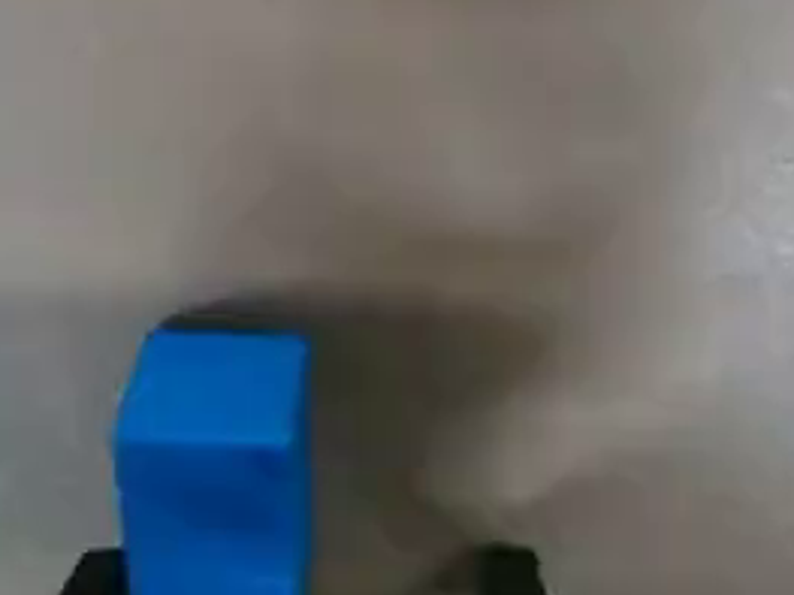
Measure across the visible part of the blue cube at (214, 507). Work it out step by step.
Actual size: about 1.9 cm
Edges: (122, 507), (309, 507)
Size in pixels = 309 - 122 = 187 px
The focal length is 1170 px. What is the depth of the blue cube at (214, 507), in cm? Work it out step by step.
Distance from the camera = focal length * actual size / size in pixels = 1170 * 1.9 / 187 = 11.9 cm
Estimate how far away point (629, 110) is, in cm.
12.3
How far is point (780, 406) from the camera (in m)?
0.139
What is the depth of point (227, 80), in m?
0.124
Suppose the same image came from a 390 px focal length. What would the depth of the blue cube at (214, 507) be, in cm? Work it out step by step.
Distance from the camera = focal length * actual size / size in pixels = 390 * 1.9 / 187 = 4.0 cm
